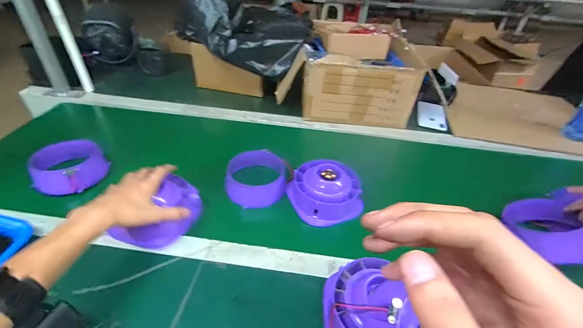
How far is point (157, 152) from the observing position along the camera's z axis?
1.036 metres

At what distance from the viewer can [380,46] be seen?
0.825m

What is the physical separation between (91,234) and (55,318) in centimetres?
9.4

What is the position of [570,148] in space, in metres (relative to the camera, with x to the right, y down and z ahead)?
(0.796, -0.043, 0.823)

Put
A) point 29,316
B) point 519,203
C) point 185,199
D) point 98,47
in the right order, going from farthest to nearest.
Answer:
point 98,47 > point 519,203 > point 185,199 > point 29,316

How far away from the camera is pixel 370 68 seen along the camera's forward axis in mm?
697

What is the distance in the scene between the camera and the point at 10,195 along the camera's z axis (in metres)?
0.655

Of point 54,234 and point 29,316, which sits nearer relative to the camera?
point 29,316

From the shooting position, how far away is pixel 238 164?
0.586m

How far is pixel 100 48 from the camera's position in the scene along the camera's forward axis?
0.929 metres

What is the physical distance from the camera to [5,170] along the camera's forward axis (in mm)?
669

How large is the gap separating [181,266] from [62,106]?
2.179 ft

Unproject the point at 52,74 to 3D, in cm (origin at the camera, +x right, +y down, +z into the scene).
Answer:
(-66.9, -25.1, 81.0)

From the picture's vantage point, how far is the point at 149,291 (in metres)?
0.419

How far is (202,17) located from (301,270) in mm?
621

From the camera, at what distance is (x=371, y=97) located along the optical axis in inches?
29.30

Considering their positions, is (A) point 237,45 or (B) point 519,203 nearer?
(B) point 519,203

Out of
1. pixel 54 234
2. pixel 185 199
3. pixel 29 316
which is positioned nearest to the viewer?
pixel 29 316

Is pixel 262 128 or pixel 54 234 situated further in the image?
pixel 262 128

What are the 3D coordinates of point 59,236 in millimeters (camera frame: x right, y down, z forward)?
(-271, 85, 337)

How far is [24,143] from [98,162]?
0.307m

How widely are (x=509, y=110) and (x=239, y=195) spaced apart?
891 millimetres

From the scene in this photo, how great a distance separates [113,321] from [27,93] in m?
0.798
